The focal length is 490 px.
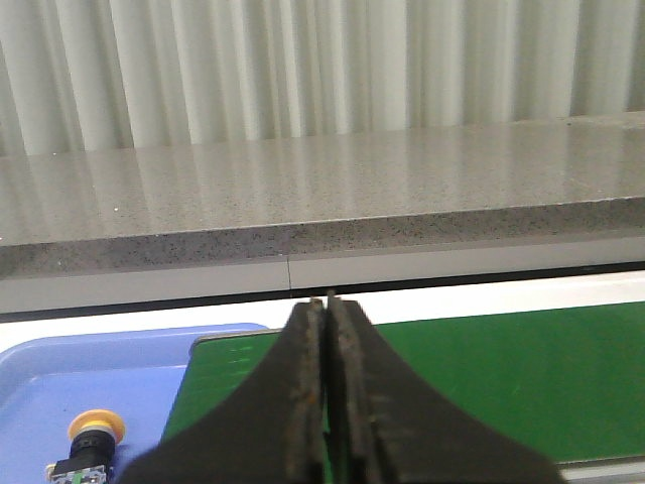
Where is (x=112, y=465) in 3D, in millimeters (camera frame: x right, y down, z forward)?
(-157, 182, 370)

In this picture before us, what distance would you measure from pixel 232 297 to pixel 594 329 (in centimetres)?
38.9

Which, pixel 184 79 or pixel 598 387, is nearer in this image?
pixel 598 387

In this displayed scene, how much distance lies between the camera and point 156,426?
1.345 feet

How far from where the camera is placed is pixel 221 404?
0.233 feet

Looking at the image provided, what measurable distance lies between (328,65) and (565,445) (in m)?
0.918

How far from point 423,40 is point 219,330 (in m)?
0.799

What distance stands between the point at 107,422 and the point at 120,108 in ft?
2.922

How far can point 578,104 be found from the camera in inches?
42.47

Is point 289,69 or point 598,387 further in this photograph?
point 289,69

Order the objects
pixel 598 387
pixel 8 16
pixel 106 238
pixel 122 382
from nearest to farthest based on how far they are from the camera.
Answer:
pixel 598 387 < pixel 122 382 < pixel 106 238 < pixel 8 16

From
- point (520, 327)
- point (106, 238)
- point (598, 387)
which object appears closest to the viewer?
point (598, 387)

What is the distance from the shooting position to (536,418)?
29.1 centimetres

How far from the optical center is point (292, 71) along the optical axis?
1.052 m

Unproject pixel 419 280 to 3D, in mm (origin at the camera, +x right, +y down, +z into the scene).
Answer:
(118, 75, 606)

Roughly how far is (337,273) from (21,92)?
86.5cm

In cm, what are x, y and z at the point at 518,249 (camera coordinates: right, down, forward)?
(23.5, 3.6, 59.7)

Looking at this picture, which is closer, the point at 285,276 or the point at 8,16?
the point at 285,276

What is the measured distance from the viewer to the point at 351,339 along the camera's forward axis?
3.69 inches

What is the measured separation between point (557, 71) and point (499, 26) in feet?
0.508

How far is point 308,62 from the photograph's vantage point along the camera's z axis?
1065 mm

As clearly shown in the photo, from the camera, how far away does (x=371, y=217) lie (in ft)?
1.859

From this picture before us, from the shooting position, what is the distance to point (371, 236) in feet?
1.879
